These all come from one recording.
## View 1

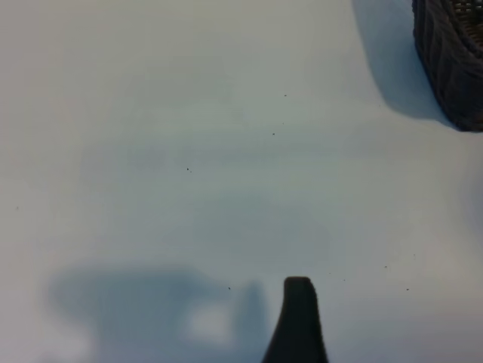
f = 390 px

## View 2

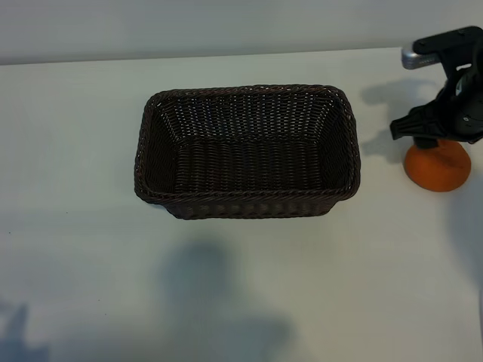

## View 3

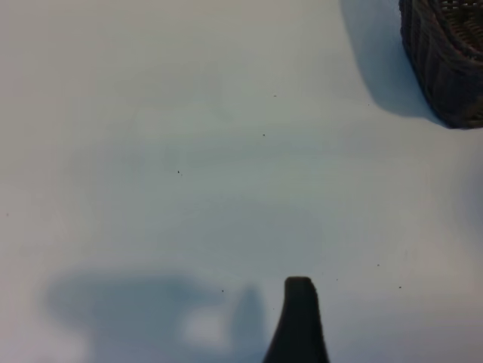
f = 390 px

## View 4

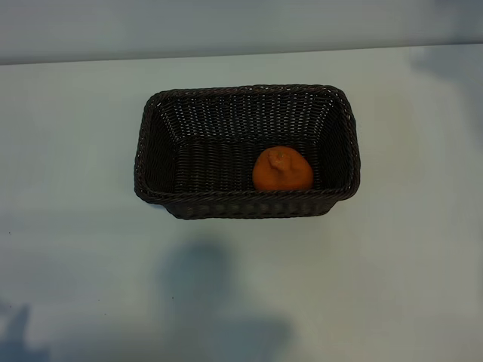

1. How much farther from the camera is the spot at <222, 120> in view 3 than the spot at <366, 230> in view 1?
55mm
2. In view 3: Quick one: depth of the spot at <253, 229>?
approximately 317mm
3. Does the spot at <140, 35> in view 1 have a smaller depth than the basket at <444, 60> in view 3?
nope
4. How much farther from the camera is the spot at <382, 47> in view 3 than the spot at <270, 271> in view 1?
119mm
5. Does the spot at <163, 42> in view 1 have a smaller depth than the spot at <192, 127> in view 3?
nope
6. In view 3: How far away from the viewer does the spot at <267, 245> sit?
approximately 311mm
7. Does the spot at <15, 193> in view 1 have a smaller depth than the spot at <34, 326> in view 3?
nope
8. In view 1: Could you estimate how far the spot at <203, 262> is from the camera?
approximately 303mm
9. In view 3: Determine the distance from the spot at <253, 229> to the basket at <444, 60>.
approximately 205mm
